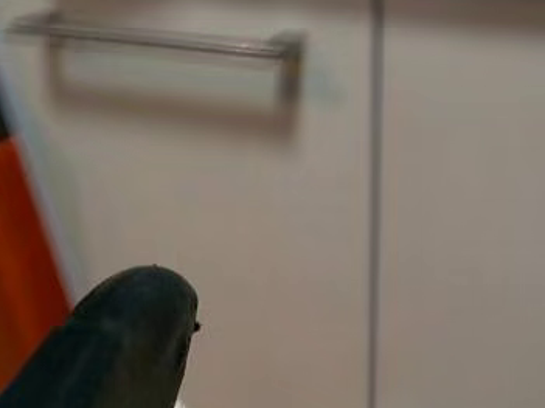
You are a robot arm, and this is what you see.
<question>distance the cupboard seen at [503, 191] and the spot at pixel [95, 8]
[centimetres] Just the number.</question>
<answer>28.1</answer>
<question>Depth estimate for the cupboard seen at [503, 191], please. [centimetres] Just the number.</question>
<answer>34.5</answer>
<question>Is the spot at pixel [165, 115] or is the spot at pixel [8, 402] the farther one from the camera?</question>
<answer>spot at pixel [165, 115]</answer>
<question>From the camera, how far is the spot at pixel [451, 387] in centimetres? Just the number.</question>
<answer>43.7</answer>
